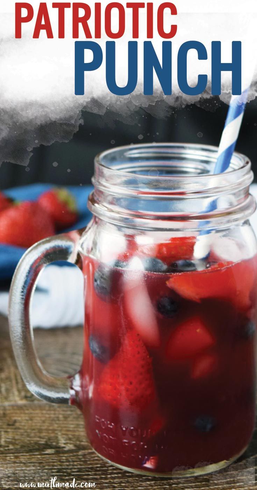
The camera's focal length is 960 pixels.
the blue and white striped straw at column 223, row 160 depth (cm) = 42.3
the jar handle camera depth (cm) = 45.1
est. distance the jar handle at column 23, row 308 to the jar rim at column 169, row 190 (cm) = 9.6
